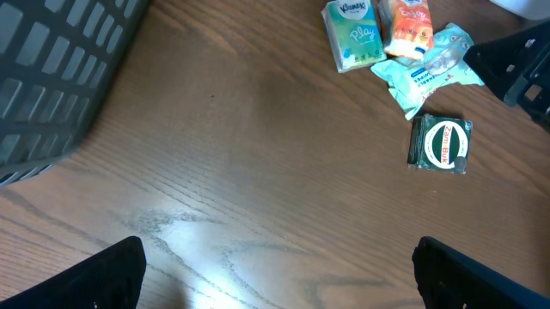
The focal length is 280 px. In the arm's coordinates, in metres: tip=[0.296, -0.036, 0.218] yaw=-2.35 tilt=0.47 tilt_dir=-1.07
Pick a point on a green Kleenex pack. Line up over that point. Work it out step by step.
Green Kleenex pack: at (348, 14)
Where the gripper would land: (247, 181)
Offset right in the picture ≈ 0.105 m
Offset up in the picture ≈ 0.185 m
Picture right, in the arm's axes = (cos(yaw), sin(yaw)) = (cos(-2.35), sin(-2.35)) = (-0.703, -0.711)
Picture up, in the arm's axes = (-sin(yaw), cos(yaw)) = (0.711, -0.703)
Move = offset right × picture right + offset up × picture up = 0.105 × (-0.703, -0.711) + 0.185 × (0.711, -0.703) = (0.058, -0.205) m
Goal = tip + move = (0.296, -0.036) + (0.058, -0.205) = (0.354, -0.241) m
Distance to move = √(0.058² + (-0.205)²) = 0.213 m
Lined up to begin with (within 0.02 m)? 0.213 ≥ 0.02, so no
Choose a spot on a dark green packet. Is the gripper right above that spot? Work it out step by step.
Dark green packet: at (440, 136)
Where the gripper would land: (247, 181)
Offset right in the picture ≈ 0.221 m
Offset up in the picture ≈ 0.055 m
Picture right, in the arm's axes = (cos(yaw), sin(yaw)) = (cos(-2.35), sin(-2.35)) = (-0.703, -0.711)
Picture up, in the arm's axes = (-sin(yaw), cos(yaw)) = (0.711, -0.703)
Move = offset right × picture right + offset up × picture up = 0.221 × (-0.703, -0.711) + 0.055 × (0.711, -0.703) = (-0.116, -0.196) m
Goal = tip + move = (0.296, -0.036) + (-0.116, -0.196) = (0.180, -0.232) m
Distance to move = √((-0.116)² + (-0.196)²) = 0.228 m
Lined up (within 0.02 m)? 0.228 ≥ 0.02, so no
